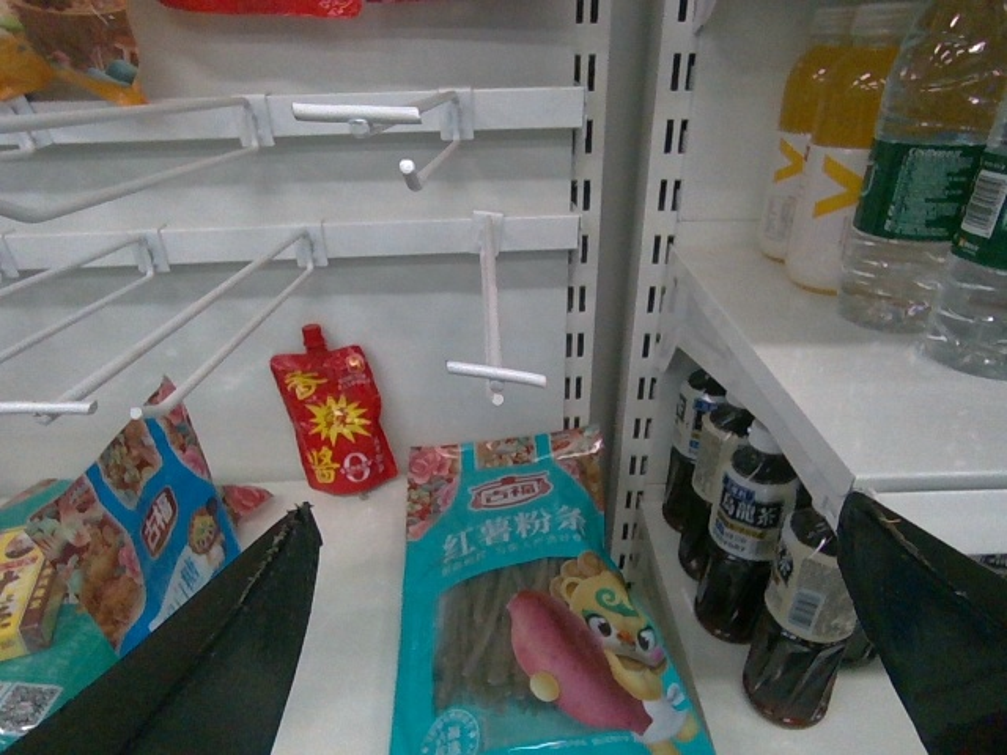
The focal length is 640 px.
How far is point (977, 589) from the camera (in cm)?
7.6
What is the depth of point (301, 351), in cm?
59.6
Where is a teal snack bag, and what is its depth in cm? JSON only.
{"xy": [543, 656], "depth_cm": 42.0}
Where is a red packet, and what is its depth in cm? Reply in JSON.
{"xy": [326, 386], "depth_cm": 60.2}
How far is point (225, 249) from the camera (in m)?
0.510
